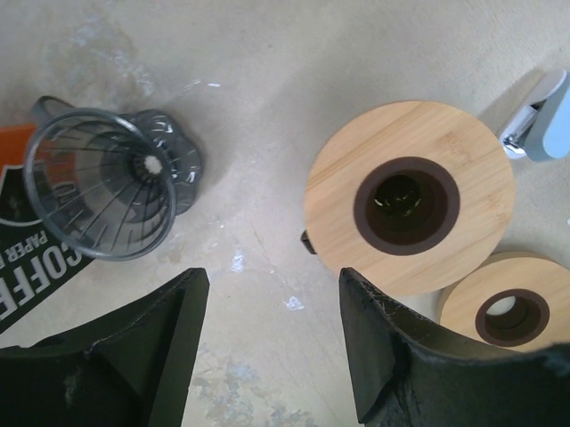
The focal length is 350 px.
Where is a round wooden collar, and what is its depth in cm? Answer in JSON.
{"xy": [411, 190], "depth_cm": 22.4}
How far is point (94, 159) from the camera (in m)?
0.266
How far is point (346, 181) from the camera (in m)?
0.200
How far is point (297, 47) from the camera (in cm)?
26.4
